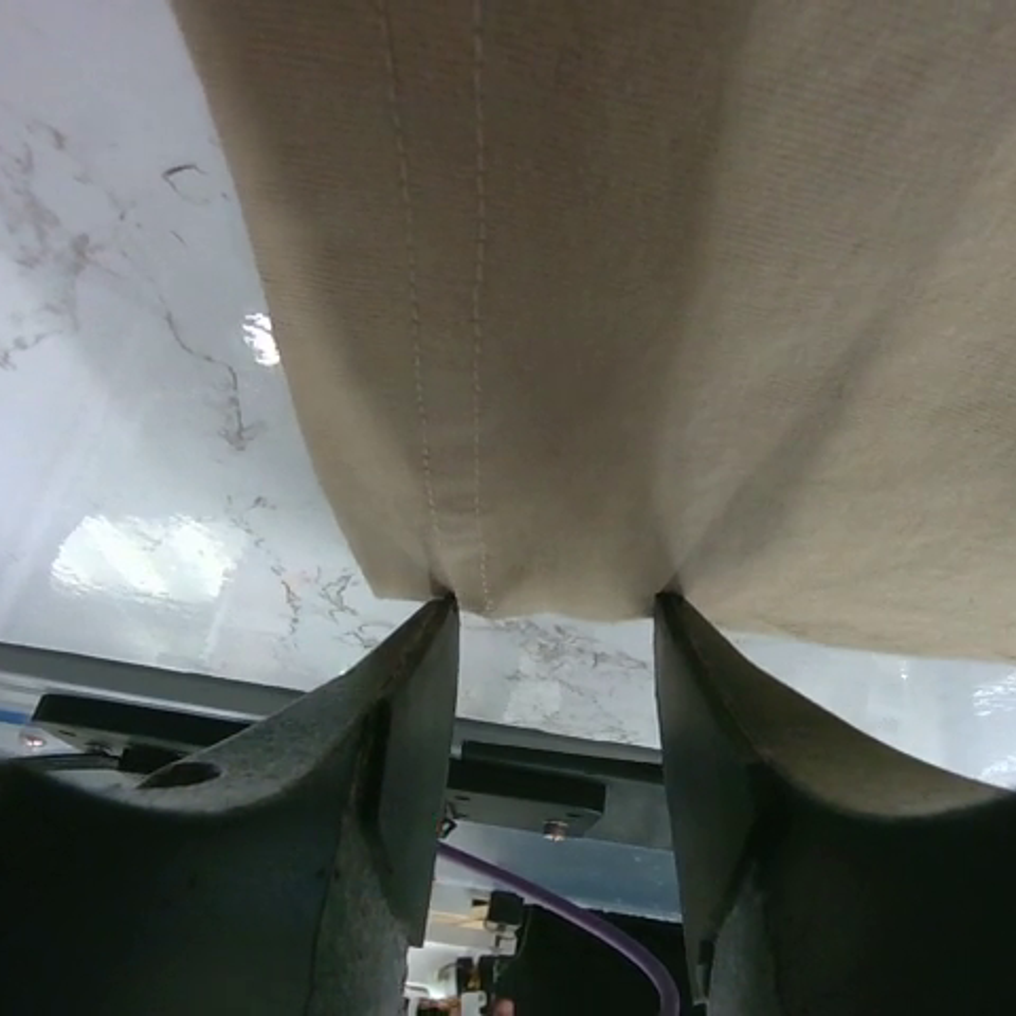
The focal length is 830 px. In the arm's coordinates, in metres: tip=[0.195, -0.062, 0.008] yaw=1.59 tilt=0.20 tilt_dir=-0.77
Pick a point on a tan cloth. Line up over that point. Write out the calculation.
Tan cloth: at (801, 316)
Spot straight below the gripper: (554, 604)
Gap right in the picture ≈ 0.026 m
Gap up in the picture ≈ 0.077 m
Picture right, in the arm's axes = (cos(yaw), sin(yaw)) = (cos(1.59), sin(1.59)) = (-0.019, 1.000)
Picture up, in the arm's axes = (-sin(yaw), cos(yaw)) = (-1.000, -0.019)
Move = gap right × picture right + gap up × picture up = 0.026 × (-0.019, 1.000) + 0.077 × (-1.000, -0.019) = (-0.077, 0.025) m
New position = tip + move = (0.195, -0.062) + (-0.077, 0.025) = (0.118, -0.037) m
Length of the move = √((-0.077)² + 0.025²) = 0.081 m
Lined up before moving (within 0.02 m)? 0.081 ≥ 0.02, so no
